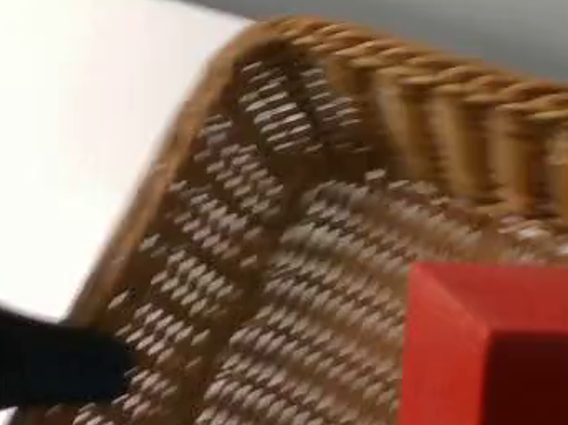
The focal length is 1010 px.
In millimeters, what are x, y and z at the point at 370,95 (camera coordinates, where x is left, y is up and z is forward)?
(-37, 51, 443)

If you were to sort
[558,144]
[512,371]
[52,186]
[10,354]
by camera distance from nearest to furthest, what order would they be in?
1. [512,371]
2. [10,354]
3. [558,144]
4. [52,186]

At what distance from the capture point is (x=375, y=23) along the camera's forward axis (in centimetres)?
65.6

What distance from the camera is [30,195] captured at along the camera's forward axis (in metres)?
0.62

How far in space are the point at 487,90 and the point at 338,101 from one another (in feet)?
0.27

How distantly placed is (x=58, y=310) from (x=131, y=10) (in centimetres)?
21.6

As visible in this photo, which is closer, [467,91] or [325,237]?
[467,91]

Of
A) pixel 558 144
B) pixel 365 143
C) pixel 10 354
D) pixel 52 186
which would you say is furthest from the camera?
pixel 52 186

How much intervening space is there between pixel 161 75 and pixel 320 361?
0.802 ft

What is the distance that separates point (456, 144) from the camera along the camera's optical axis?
0.44m

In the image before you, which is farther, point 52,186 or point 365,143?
point 52,186

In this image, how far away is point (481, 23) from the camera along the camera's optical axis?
0.59m

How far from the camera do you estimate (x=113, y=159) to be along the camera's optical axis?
61.6 centimetres

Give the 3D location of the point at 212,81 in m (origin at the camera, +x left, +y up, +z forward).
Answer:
(0.031, 0.057, 0.442)

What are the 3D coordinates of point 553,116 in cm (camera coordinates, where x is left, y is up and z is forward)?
(-10.2, 3.6, 38.8)

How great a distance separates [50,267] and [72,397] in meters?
0.24

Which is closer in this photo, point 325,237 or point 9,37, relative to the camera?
point 325,237

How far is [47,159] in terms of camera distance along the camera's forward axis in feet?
2.06

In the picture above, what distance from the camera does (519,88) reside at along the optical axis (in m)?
0.39

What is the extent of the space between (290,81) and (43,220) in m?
0.22

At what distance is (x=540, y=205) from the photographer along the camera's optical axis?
449mm

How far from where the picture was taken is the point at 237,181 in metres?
0.47
